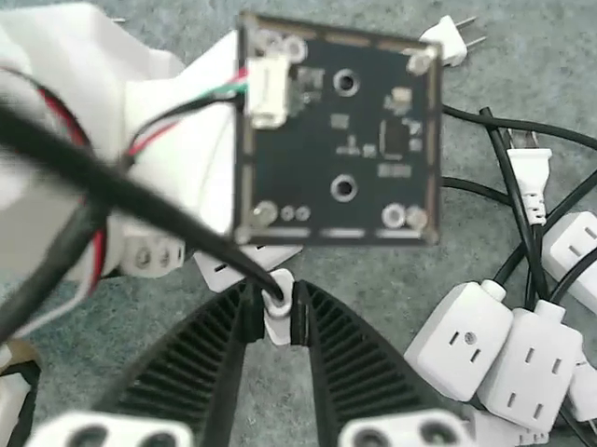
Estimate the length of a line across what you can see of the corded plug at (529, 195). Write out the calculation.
Real span ≈ 4.0 cm
Edge pixels: (529, 148), (529, 223)
Span in the image = 223 − 148 = 75 px
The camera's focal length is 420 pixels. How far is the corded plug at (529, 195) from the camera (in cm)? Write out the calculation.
Distance = focal length × real span / span in the image = 420 × 4.0 / 75 = 22.4 cm
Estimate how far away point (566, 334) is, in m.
0.192
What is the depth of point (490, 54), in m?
0.237
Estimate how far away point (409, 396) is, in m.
0.084
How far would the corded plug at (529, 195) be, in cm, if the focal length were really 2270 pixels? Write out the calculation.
Distance = focal length × real span / span in the image = 2270 × 4.0 / 75 = 121.1 cm
